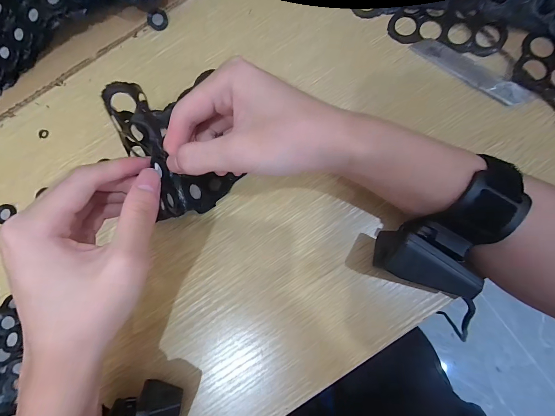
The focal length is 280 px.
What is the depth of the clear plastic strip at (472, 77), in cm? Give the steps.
Endpoints: (416, 42), (527, 103)
Actual size ~ 11.0 cm
Size in the image = sqrt((527 - 416)**2 + (103 - 42)**2) = 127 px
Distance = focal length * actual size / size in the image = 280 * 11.0 / 127 = 24.3 cm
